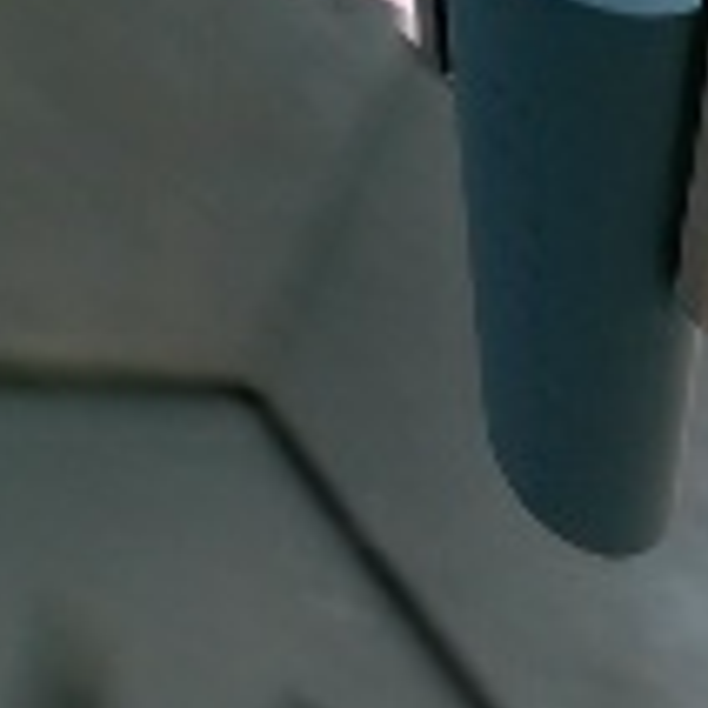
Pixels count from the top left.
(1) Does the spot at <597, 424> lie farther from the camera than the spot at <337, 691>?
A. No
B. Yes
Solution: A
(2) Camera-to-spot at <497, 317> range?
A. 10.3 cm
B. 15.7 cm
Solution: B
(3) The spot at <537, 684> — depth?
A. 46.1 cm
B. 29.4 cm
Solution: A
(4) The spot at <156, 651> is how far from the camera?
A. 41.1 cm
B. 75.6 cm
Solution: A
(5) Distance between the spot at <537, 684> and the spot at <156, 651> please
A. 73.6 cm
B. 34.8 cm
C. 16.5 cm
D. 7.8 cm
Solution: C
